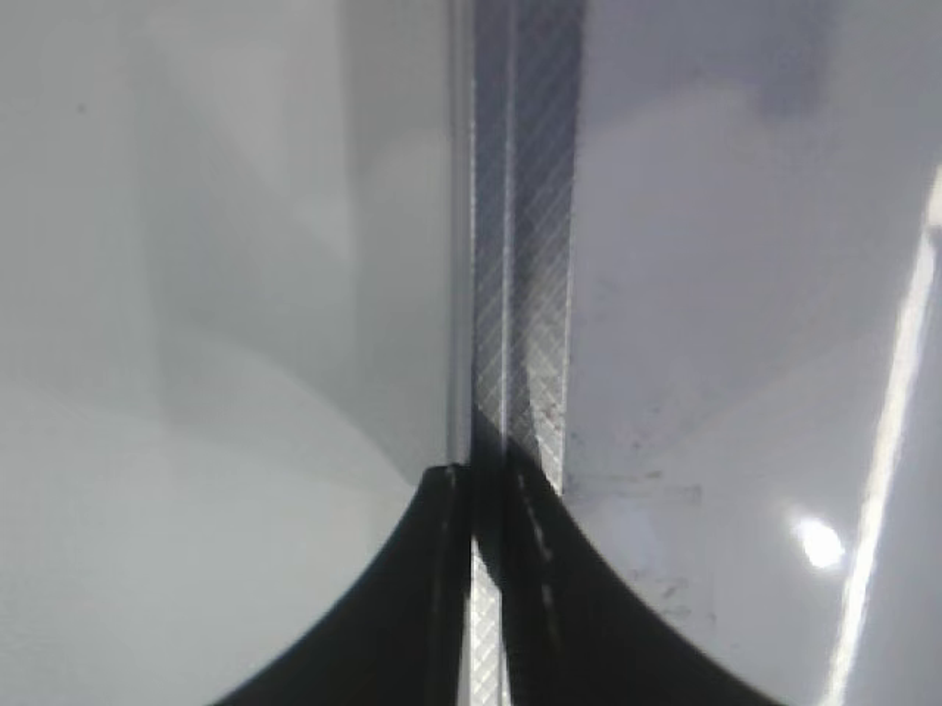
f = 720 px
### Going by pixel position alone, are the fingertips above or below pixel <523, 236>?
below

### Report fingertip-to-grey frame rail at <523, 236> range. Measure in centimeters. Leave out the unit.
4.8

